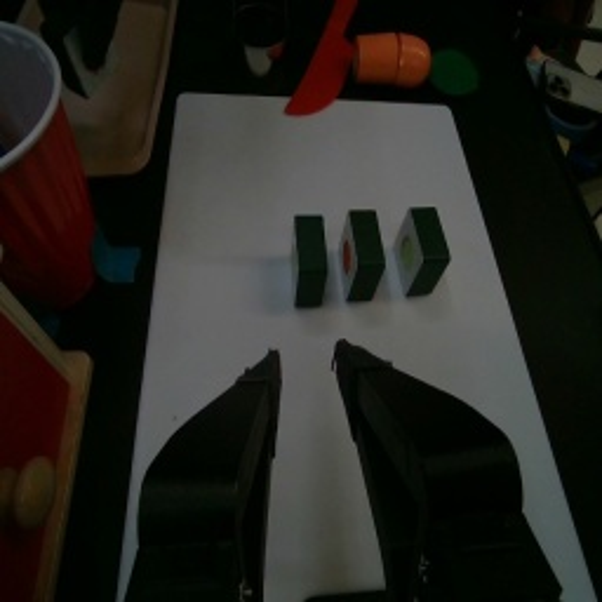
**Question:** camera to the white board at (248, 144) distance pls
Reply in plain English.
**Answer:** Close to 34.0 cm.

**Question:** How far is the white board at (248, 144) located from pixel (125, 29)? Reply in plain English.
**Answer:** Somewhere around 19.6 cm.

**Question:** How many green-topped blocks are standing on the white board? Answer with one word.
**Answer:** Three

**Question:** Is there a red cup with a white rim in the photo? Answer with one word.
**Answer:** Yes

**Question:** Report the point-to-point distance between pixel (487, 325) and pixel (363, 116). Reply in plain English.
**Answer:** I'd say 19.7 cm.

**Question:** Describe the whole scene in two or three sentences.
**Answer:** A black two-fingered gripper reaches over a white board lying on a dark surface, with small green-topped blocks standing in a row on the board. A red cup with a white rim and a red wooden item with a round knob are on the left. At the far end of the board are a red knife-shaped object and an orange object, with a shallow tan tray at the upper left.

